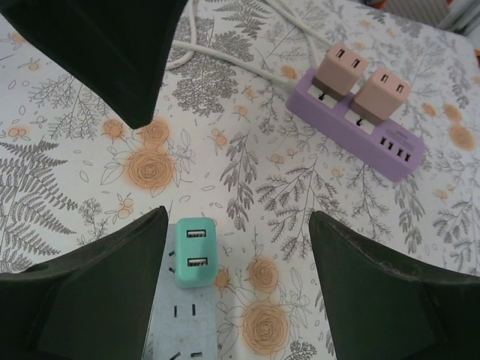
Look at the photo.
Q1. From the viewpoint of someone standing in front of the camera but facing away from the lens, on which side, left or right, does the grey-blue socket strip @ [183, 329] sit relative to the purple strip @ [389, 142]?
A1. Left

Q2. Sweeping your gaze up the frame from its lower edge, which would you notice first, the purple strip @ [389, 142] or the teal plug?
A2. The teal plug

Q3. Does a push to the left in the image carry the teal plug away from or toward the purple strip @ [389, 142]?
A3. Away from

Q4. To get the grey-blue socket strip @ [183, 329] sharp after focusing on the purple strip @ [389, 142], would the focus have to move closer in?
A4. Yes

